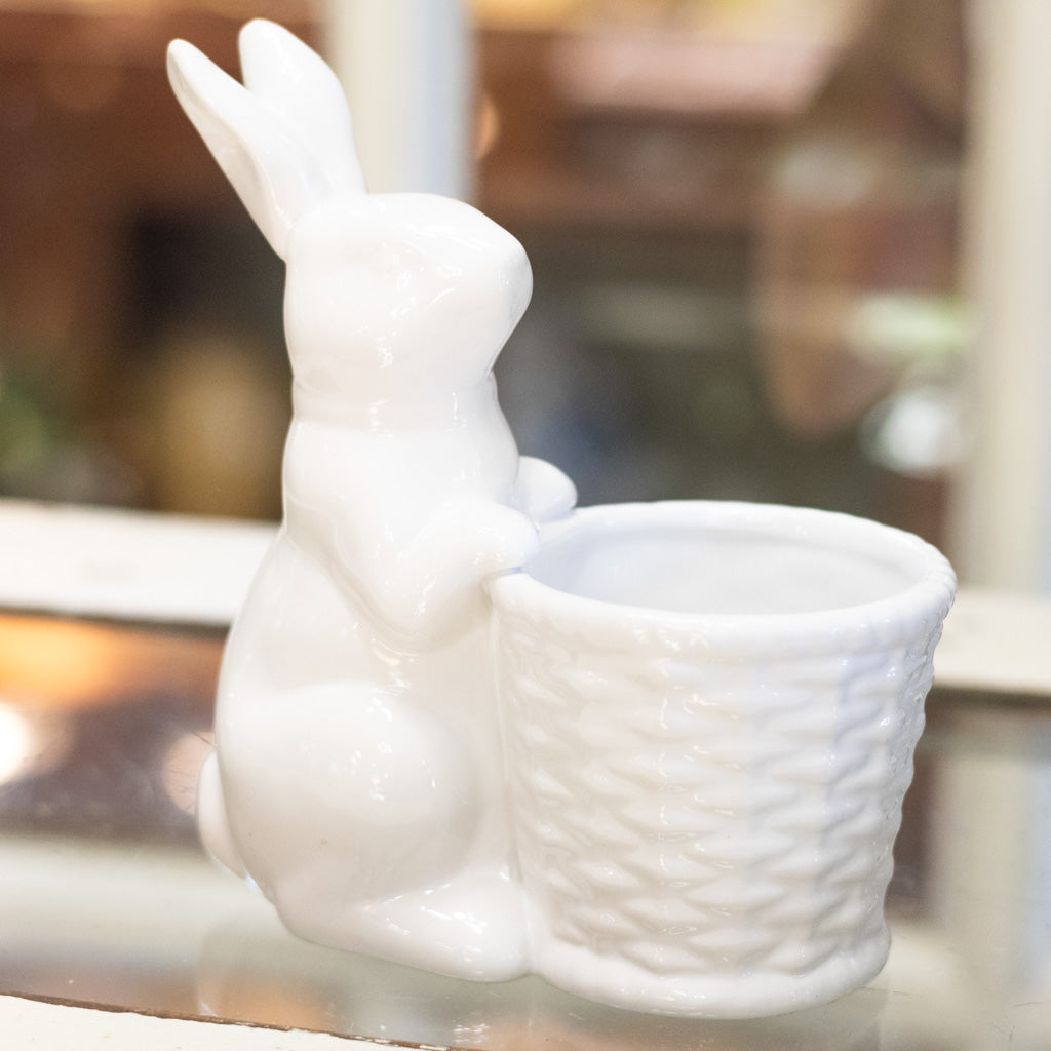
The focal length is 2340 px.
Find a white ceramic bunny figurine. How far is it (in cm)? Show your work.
Location: (367, 543)
Edges: (302, 43), (397, 956)
Size in the image = √((397 - 302)² + (956 - 43)²) = 918 px
True size ≈ 18.9 cm
Distance from the camera = focal length · true size / size in the image = 2340 · 18.9 / 918 = 48.2 cm
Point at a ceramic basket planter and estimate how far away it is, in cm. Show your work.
Location: (713, 746)
Edges: (680, 1011), (747, 507)
Size in the image = √((747 - 680)² + (1011 - 507)²) = 508 px
True size ≈ 10.1 cm
Distance from the camera = focal length · true size / size in the image = 2340 · 10.1 / 508 = 46.5 cm
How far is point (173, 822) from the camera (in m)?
0.552
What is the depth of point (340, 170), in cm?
50.2
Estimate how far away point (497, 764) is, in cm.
48.5
